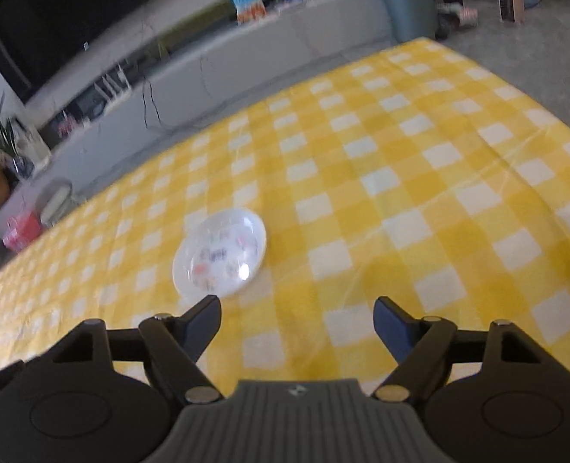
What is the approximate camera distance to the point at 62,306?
1.223 feet

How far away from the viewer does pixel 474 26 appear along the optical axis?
119.5 centimetres

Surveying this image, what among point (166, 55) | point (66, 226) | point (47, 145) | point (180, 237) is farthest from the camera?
point (47, 145)

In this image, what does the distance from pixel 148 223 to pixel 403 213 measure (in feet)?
1.009

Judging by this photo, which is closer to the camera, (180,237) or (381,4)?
(180,237)

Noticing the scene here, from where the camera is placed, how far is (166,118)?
5.158ft

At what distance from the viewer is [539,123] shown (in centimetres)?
23.5

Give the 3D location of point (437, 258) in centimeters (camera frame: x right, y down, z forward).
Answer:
(10.8, 2.0, 21.1)

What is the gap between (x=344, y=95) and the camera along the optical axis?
15.39 inches

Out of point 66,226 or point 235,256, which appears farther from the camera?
point 66,226

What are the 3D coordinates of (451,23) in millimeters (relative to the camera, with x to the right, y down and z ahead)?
(815, -1034, 1201)

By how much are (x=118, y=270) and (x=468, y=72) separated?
1.653ft

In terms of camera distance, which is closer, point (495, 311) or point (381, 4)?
point (495, 311)

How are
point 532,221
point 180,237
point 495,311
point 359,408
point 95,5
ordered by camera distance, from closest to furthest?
point 359,408
point 495,311
point 532,221
point 180,237
point 95,5

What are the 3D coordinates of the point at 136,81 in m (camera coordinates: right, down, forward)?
(-0.852, -0.840, 1.557)

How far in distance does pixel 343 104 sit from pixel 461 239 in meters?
0.243

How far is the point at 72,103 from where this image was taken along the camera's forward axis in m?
1.603

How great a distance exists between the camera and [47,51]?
124.6 cm

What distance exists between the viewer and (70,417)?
43 millimetres

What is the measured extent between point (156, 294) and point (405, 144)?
0.289m

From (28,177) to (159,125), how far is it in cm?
109.8

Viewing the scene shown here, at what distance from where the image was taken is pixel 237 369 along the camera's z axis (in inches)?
8.73

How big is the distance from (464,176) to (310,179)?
147mm
